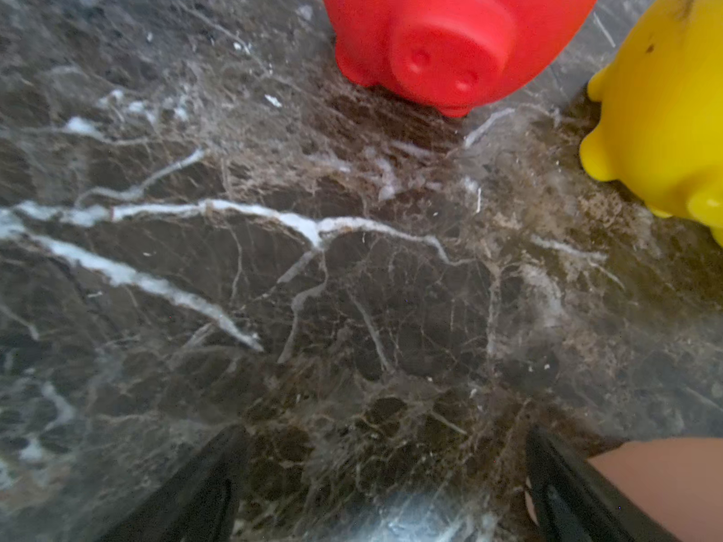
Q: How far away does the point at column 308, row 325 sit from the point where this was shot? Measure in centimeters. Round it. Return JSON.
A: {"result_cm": 12}
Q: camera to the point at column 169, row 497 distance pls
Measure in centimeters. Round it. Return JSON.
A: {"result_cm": 7}
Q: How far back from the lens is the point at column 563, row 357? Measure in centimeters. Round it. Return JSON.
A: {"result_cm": 14}
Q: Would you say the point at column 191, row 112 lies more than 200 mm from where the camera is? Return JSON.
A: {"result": false}
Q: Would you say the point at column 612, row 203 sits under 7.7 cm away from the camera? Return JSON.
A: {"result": false}
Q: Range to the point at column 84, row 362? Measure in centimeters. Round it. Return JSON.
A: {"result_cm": 11}
